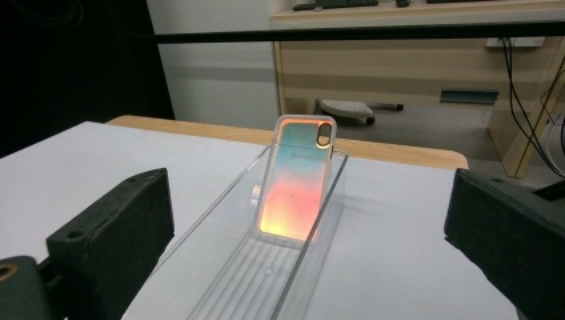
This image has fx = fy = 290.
pixel [144, 232] camera distance (meters) ... 0.076
pixel [355, 70] camera distance (meters) ... 1.381
pixel [327, 144] camera distance (meters) ... 0.330
